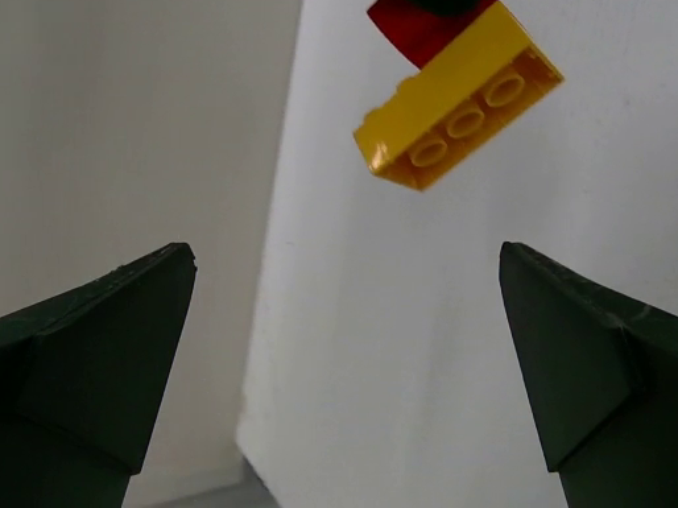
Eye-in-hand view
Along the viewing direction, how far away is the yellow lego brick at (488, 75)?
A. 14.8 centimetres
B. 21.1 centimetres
A.
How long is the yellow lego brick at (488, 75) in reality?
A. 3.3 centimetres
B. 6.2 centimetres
B.
